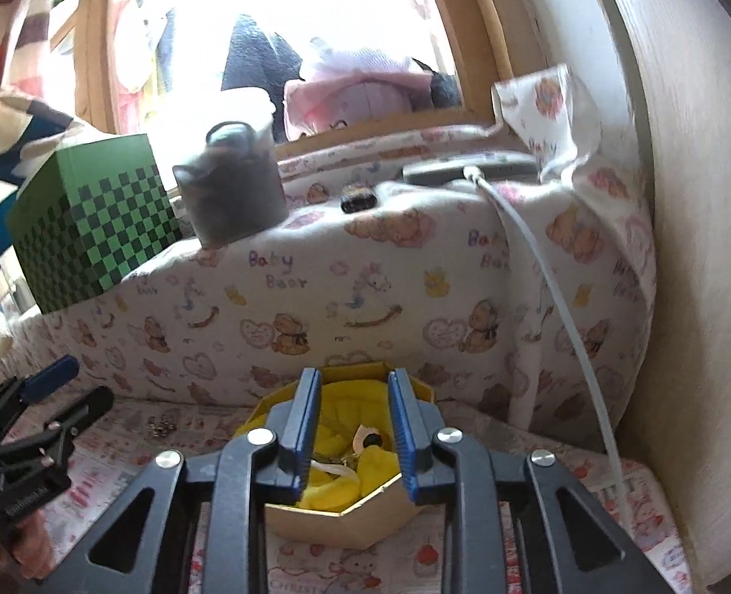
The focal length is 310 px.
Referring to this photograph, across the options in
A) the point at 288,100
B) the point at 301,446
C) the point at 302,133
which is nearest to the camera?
the point at 301,446

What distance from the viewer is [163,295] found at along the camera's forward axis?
8.15 inches

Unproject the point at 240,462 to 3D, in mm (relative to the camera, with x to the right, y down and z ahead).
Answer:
(-29, 38, 61)

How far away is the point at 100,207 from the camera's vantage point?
0.605ft

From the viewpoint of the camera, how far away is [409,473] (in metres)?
0.07

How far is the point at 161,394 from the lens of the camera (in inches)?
10.59

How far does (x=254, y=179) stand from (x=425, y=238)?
0.12 meters

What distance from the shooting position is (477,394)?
8.53 inches

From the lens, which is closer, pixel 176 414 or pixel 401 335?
pixel 401 335

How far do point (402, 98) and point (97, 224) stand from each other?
13.73 inches

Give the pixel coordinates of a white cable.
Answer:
[569,319]

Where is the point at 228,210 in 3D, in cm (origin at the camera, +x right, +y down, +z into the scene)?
(-9.3, -5.9, 19.4)

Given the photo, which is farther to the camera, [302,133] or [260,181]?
[302,133]

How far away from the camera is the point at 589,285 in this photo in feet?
0.55

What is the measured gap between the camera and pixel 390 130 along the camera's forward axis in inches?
10.75

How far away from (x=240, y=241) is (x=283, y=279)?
43mm

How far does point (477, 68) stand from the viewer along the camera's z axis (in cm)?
23.9

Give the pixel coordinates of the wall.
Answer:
[703, 258]

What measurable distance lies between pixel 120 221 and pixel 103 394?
16.0 cm
